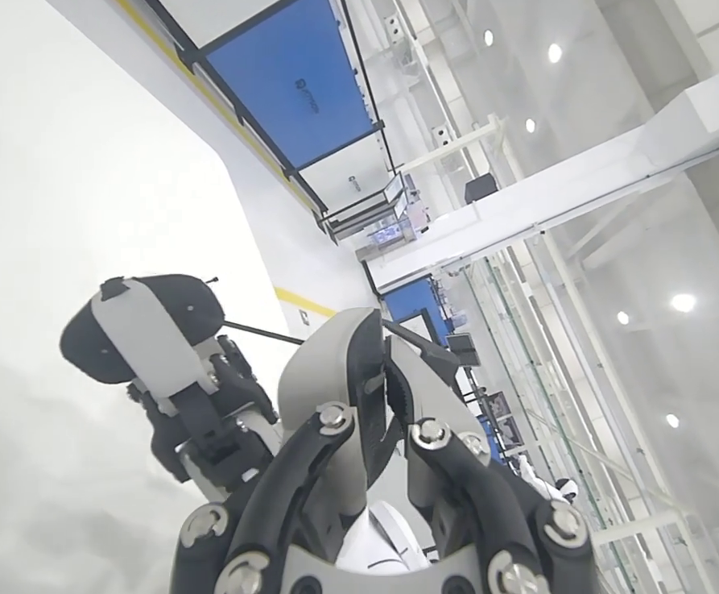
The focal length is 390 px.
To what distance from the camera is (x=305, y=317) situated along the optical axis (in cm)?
254.5

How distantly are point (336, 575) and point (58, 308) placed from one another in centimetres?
30.9

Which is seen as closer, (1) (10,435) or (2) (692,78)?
(1) (10,435)

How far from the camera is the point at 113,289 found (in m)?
0.147

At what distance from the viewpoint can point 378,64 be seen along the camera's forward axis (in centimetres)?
435.1

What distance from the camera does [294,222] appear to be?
3131mm

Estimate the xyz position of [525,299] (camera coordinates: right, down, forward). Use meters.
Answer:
(2.100, 0.033, 4.540)

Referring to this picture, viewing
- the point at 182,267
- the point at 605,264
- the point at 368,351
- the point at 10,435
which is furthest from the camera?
the point at 605,264

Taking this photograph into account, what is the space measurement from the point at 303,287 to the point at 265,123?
1.226 meters

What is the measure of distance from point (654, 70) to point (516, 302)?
2.601 m

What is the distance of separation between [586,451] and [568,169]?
342.3cm

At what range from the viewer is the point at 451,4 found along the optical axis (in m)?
4.469

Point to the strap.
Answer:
(261, 333)

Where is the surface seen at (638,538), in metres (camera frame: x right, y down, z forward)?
(3.231, 2.784, 3.746)

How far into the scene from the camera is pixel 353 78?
275.4 cm

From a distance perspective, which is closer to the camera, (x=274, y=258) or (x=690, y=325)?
(x=274, y=258)

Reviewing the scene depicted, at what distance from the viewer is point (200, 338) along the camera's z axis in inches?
6.58

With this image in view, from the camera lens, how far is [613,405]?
396.9cm
